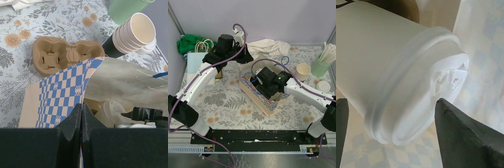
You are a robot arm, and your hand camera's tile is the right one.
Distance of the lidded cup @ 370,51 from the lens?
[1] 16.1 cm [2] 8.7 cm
[1] 16.1 cm
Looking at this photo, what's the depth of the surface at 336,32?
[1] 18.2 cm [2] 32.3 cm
[1] 18.2 cm
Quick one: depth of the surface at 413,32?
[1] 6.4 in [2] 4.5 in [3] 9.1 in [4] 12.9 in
[1] 6.4 in
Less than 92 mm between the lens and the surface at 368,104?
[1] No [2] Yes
[1] No
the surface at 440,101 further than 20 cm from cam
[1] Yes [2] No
[2] No
